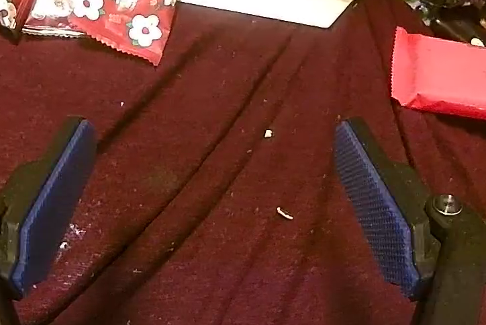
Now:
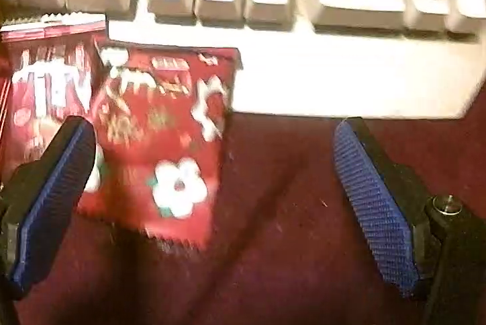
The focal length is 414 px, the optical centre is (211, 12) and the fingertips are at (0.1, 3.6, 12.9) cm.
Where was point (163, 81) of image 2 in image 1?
out of view
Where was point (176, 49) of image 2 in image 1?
out of view
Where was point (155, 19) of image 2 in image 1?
out of view
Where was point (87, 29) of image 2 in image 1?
out of view
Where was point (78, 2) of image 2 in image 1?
out of view
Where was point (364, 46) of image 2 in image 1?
out of view
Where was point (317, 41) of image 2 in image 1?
out of view
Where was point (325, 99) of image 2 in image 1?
[238, 2]
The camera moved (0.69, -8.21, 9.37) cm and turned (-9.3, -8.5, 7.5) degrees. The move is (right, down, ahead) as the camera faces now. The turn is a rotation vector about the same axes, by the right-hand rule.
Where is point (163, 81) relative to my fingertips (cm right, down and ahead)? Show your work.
In image 1: out of view, so can't triangulate
Depth ≈ 13.7 cm
Right of the camera = (x - centre x) · depth / focal length = (163 - 211) · 13.7 / 414 = -1.6 cm
Down from the camera = (y - centre y) · depth / focal length = (81 - 12) · 13.7 / 414 = 2.3 cm
Offset = (right, down, depth) - fingertips = (-1.6, 2.3, 13.7) - (0.1, 3.6, 12.9) = (-1.7, -1.3, 0.8) cm
Would closing now pinch that exact spot? maybe
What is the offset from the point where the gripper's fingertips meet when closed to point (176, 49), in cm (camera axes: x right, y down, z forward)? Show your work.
In image 1: out of view, so can't triangulate
Depth ≈ 14.8 cm
Right of the camera = (x - centre x) · depth / focal length = (176 - 211) · 14.8 / 414 = -1.3 cm
Down from the camera = (y - centre y) · depth / focal length = (49 - 12) · 14.8 / 414 = 1.3 cm
Offset = (right, down, depth) - fingertips = (-1.3, 1.3, 14.8) - (0.1, 3.6, 12.9) = (-1.4, -2.3, 1.9) cm
Would closing now pinch that exact spot? no
